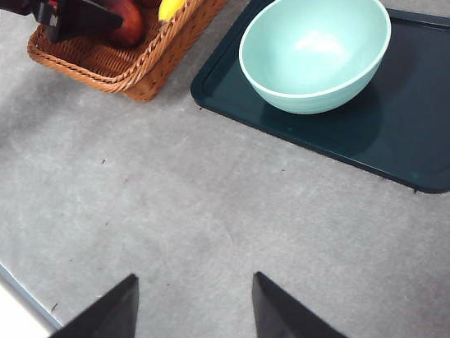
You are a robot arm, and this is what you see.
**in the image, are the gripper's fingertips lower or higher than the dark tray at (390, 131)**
The gripper's fingertips are lower in the image.

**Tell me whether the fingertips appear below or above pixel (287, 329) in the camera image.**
The fingertips appear above pixel (287, 329) in the camera image.

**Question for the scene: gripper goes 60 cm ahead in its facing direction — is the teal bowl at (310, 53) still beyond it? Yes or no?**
no

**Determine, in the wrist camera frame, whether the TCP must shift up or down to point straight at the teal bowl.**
The gripper should go up.

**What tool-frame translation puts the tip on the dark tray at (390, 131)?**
16.2 cm to the right, 1.0 cm up and 20.2 cm forward, relative to the hand.

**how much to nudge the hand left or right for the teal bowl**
Best guess: 11.4 cm to the right.

